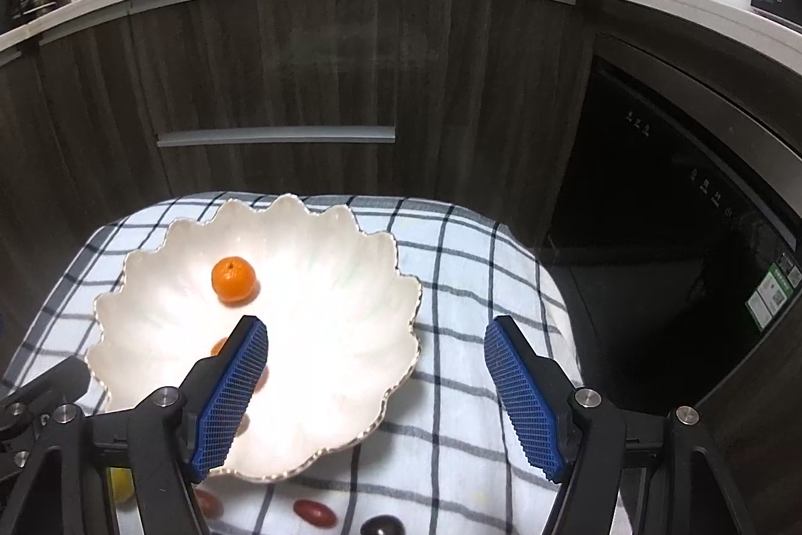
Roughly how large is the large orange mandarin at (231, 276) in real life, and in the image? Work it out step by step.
Physical size ≈ 4.4 cm
Endpoints: (223, 258), (243, 300)
Size in the image = √((243 − 223)² + (300 − 258)²) = 47 px
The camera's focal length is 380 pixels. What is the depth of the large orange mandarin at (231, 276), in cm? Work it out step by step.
Distance = focal length × physical size / size in the image = 380 × 4.4 / 47 = 35.6 cm
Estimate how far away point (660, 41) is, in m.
0.406
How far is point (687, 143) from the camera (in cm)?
37.8
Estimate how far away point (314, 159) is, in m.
0.842
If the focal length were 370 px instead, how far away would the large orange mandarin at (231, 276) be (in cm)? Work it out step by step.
Distance = focal length × physical size / size in the image = 370 × 4.4 / 47 = 34.6 cm
